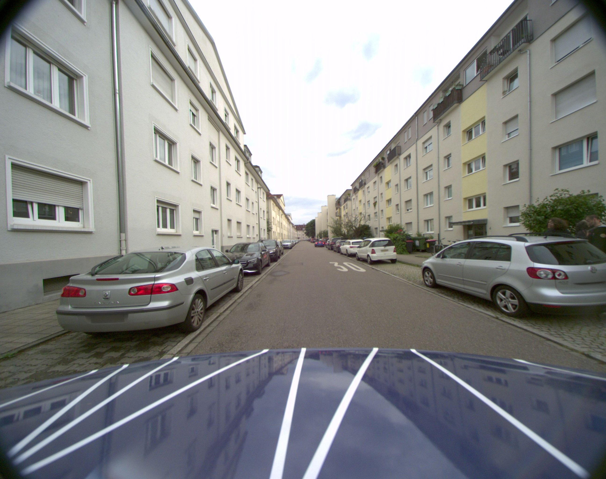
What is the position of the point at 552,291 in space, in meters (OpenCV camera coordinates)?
(4.20, 0.83, 3.59)

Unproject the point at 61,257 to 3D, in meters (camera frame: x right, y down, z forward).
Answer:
(-6.37, 0.42, 5.58)

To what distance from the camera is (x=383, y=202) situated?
3446 cm

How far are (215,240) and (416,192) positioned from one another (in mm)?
21861

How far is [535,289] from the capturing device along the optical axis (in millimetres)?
3670

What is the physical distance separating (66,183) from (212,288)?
5445mm

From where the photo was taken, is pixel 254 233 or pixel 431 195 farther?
pixel 254 233

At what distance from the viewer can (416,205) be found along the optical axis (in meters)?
24.3

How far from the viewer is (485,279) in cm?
465

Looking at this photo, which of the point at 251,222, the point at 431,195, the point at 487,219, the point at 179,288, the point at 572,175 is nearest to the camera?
the point at 179,288

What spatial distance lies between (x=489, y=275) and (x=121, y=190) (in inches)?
427

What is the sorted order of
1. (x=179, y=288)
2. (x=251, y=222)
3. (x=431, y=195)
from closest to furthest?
1. (x=179, y=288)
2. (x=431, y=195)
3. (x=251, y=222)

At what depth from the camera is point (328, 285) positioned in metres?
7.50

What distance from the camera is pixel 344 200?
221 feet

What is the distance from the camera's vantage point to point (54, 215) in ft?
18.5

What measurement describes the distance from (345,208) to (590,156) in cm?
5726

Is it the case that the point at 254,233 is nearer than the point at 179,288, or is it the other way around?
the point at 179,288

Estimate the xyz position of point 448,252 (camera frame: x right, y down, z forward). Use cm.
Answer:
(404, 31, 595)

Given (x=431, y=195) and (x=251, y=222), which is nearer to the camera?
(x=431, y=195)

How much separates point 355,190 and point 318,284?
46361 mm

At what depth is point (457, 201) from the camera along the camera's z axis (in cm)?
1791

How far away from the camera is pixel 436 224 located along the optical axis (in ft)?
68.5

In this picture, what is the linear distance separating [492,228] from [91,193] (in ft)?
69.1
